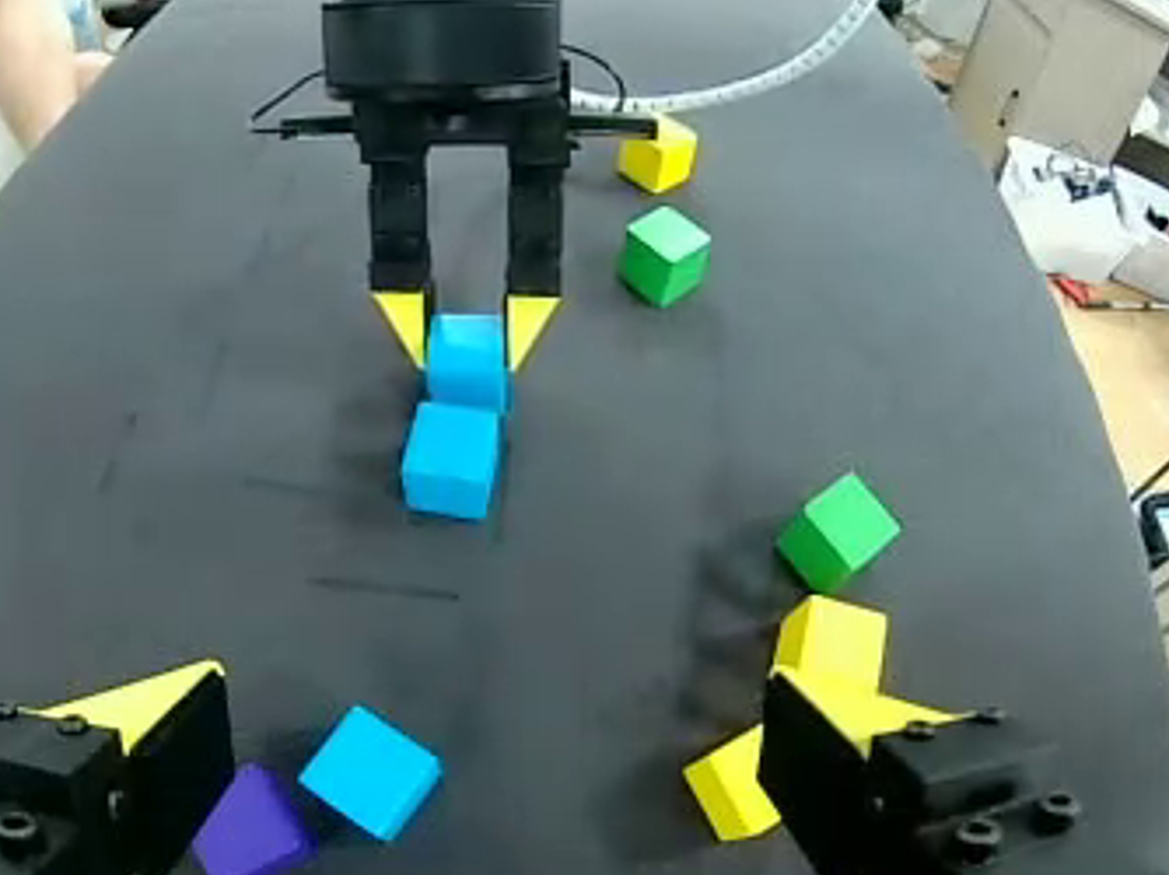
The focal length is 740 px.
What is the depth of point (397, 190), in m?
0.264
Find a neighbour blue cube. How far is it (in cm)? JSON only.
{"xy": [470, 376], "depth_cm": 28.2}
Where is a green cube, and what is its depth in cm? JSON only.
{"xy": [663, 250], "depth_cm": 32.2}
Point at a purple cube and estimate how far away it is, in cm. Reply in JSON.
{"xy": [253, 838], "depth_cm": 17.9}
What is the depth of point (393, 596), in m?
0.257
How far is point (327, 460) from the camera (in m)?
0.290
